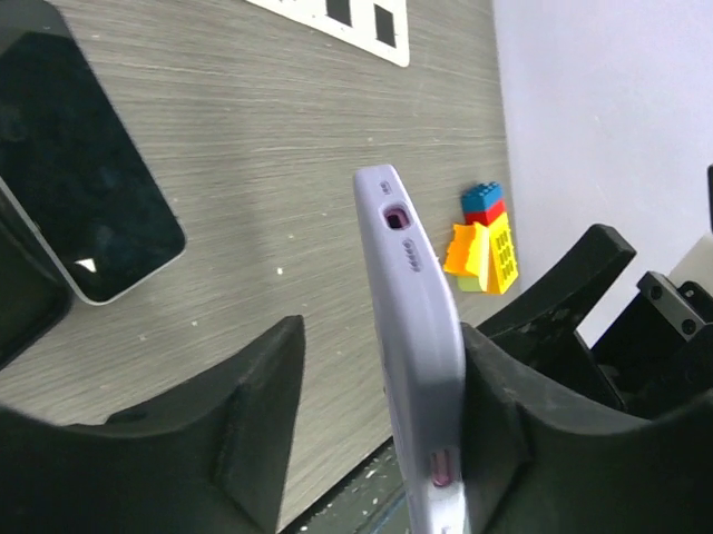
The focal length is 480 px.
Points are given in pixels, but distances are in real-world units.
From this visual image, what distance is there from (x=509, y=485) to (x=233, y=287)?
28.4 cm

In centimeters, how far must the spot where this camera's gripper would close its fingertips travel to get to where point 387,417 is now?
34.9

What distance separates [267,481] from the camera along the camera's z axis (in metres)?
0.10

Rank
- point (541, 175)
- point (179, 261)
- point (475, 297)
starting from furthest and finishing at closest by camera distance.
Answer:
point (541, 175) → point (475, 297) → point (179, 261)

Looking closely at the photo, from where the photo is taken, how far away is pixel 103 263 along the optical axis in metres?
0.26

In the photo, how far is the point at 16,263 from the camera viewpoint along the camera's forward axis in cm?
23.5

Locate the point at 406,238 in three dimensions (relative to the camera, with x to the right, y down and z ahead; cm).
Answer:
(1.2, -0.7, 11.2)

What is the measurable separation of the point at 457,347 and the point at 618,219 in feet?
2.36

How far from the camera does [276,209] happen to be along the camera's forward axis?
370 mm

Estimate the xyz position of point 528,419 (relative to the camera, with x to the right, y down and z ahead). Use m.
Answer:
(0.025, 0.022, 0.068)

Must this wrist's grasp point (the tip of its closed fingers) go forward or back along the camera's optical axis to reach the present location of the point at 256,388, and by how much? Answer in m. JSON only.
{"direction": "back", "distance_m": 0.056}

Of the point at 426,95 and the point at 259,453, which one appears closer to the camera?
the point at 259,453

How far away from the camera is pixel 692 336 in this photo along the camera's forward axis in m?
0.17

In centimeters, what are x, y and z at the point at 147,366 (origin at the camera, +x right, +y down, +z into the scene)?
(-12.1, 5.8, 28.7)

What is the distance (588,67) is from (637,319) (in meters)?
0.62

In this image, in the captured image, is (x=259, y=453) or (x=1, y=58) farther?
(x=1, y=58)

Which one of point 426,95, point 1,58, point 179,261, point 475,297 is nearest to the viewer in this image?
point 1,58

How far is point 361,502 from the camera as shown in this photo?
0.43m

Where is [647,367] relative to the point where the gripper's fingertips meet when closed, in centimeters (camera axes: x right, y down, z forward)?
(12.0, 2.4, 4.8)

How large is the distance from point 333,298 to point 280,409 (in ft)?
1.00

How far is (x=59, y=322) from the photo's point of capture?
0.807ft

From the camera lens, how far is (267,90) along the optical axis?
36.5cm

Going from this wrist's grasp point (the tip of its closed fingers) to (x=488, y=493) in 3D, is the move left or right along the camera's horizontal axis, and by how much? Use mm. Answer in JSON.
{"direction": "right", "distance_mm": 20}

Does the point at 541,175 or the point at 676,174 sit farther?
the point at 541,175

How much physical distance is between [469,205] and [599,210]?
25.2 cm

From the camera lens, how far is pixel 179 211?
1.004 feet

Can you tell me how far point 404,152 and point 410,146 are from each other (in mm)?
14
